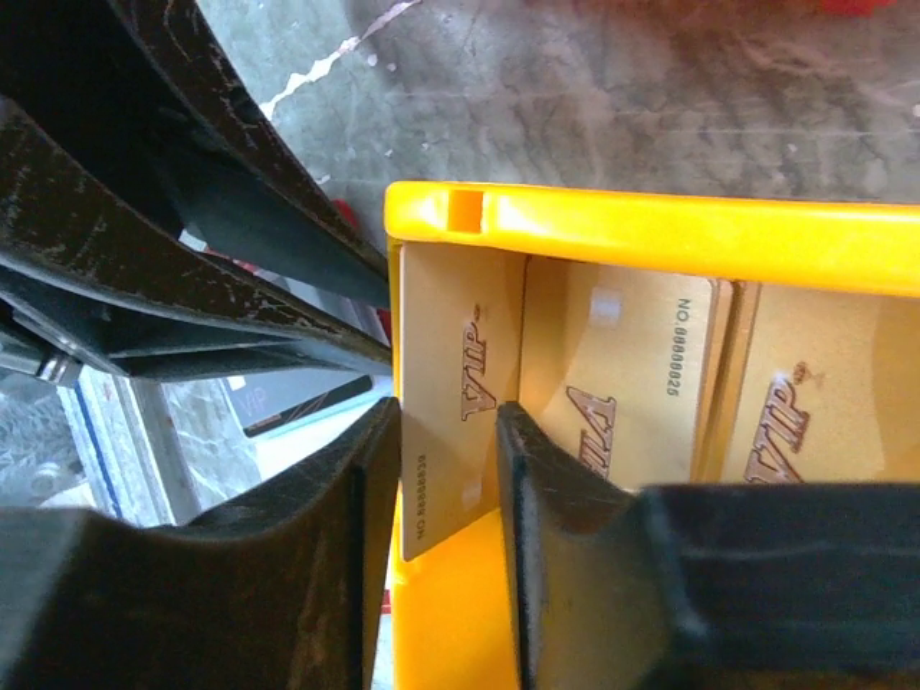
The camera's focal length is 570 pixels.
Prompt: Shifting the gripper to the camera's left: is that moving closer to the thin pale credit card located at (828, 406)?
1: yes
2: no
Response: 2

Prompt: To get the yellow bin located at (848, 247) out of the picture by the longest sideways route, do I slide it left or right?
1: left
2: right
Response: 1

